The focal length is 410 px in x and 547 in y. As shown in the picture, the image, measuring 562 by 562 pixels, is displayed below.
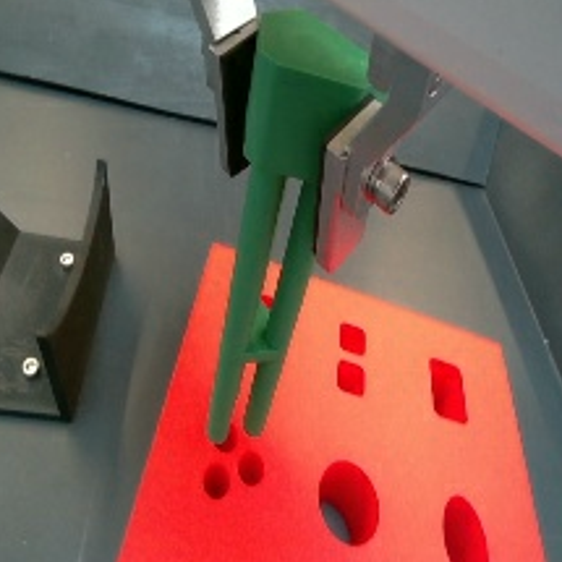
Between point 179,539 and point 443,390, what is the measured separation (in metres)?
0.20

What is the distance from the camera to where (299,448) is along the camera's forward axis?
241mm

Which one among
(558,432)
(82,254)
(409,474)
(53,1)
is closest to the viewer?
(409,474)

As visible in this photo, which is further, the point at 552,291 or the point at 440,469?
the point at 552,291

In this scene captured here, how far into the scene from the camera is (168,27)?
45.1cm

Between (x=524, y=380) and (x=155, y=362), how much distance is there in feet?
1.05

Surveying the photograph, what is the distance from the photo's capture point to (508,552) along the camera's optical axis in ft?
0.77

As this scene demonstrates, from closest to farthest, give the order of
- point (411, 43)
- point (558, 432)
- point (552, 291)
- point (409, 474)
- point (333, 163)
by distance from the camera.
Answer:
1. point (411, 43)
2. point (333, 163)
3. point (409, 474)
4. point (558, 432)
5. point (552, 291)

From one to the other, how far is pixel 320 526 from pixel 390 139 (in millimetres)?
175

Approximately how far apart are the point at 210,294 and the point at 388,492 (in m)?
0.15

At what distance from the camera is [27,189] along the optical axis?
36.3 cm

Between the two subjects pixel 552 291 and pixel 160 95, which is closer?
pixel 552 291

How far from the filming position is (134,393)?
0.29 meters

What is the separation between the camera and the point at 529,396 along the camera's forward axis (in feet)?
1.20

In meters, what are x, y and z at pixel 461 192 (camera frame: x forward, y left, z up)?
(0.503, -0.221, 0.082)

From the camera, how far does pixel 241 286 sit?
6.02 inches

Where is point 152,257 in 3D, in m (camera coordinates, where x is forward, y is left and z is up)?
(0.354, 0.112, 0.016)

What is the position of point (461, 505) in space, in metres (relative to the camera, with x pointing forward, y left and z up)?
(0.250, -0.109, -0.102)

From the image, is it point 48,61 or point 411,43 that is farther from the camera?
point 48,61

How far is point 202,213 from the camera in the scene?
394 millimetres

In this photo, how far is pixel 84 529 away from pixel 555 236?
1.494ft

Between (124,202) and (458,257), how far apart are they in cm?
34.5

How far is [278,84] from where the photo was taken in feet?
0.36
